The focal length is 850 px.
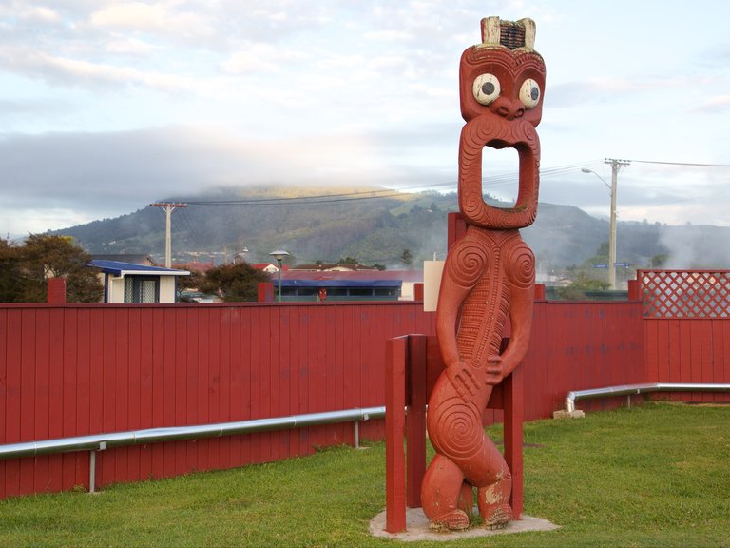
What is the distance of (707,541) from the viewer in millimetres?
5809

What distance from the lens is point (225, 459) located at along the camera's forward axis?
875 centimetres

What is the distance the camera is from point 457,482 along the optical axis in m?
6.27

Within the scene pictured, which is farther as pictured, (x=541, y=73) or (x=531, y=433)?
(x=531, y=433)

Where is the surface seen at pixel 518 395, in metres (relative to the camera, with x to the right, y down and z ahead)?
(1.20, 0.95, 6.73)

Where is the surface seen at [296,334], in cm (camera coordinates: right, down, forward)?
(-77, 67, 944)

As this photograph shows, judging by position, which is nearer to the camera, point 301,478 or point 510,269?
point 510,269

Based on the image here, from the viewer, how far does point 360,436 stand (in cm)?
1010

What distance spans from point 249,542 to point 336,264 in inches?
2726

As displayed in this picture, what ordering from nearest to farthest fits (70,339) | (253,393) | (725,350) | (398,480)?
(398,480) < (70,339) < (253,393) < (725,350)

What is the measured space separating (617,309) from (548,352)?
6.10 feet

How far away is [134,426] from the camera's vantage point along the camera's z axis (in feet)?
26.3

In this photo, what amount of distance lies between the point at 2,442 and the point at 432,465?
3.68 meters

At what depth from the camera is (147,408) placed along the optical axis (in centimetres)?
812

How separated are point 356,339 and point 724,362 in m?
6.76

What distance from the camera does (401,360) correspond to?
20.8 ft

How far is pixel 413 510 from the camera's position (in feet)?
22.7

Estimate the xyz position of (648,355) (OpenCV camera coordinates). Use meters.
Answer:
(4.51, 1.30, 13.85)

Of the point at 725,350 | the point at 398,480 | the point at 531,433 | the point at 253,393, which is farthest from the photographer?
the point at 725,350

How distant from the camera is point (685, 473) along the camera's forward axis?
8.42 meters

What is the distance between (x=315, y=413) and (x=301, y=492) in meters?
1.99

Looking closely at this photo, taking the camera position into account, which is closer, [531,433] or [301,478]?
[301,478]

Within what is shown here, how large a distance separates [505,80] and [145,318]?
4026 millimetres
